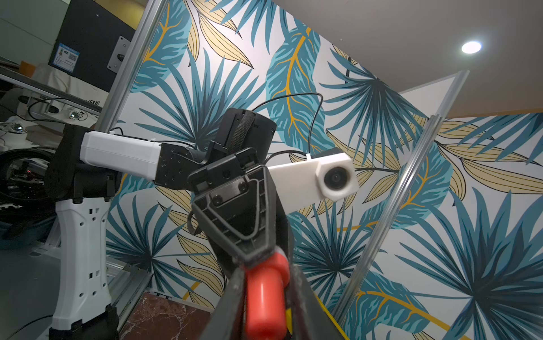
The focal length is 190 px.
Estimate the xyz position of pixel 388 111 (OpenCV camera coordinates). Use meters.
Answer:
(0.449, -0.192, 0.703)

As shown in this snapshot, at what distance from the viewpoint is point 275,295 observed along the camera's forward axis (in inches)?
3.30

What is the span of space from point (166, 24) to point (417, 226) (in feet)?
3.31

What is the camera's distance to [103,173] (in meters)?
0.36

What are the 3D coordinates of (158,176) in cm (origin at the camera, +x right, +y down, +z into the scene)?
(-15.0, 1.3, 26.3)

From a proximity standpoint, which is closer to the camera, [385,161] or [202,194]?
[202,194]

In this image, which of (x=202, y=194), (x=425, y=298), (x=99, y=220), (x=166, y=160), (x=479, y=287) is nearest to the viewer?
(x=202, y=194)

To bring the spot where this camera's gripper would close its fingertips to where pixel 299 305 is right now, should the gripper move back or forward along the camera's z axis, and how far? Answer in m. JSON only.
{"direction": "back", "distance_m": 0.024}

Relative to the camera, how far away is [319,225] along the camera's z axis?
72.9cm

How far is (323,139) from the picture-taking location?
67.7 centimetres

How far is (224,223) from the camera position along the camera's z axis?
12.6 cm

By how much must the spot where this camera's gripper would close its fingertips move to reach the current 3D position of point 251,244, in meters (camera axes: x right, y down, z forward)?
(-0.009, -0.012, 0.007)

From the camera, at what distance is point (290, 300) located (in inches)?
4.10

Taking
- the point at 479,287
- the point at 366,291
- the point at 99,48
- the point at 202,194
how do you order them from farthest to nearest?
the point at 366,291
the point at 99,48
the point at 479,287
the point at 202,194

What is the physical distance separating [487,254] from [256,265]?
27.82 inches

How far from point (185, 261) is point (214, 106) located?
1.669 ft

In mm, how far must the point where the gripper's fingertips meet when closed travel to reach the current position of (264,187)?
62

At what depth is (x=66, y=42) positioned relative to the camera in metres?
0.58

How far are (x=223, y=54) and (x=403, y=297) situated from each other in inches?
36.25

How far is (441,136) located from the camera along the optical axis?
2.296 ft

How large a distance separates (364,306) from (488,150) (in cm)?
62.8

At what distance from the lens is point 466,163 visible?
599 millimetres

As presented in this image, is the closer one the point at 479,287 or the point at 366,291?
the point at 479,287

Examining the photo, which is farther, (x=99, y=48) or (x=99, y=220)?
(x=99, y=48)

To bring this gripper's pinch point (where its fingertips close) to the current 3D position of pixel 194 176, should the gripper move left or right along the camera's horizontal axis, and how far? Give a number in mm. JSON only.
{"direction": "left", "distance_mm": 63}

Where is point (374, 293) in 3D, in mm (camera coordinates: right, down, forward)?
(397, 434, 704)

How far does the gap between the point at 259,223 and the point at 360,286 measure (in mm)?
857
